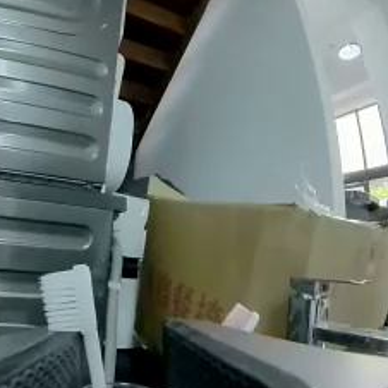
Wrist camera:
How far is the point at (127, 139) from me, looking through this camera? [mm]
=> 588 mm
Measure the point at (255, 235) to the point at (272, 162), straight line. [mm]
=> 808 mm
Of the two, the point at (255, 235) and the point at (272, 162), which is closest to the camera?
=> the point at (255, 235)
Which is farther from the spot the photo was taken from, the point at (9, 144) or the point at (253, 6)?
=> the point at (253, 6)
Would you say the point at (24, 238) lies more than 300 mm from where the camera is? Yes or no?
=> yes
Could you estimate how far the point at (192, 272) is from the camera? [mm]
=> 566 mm
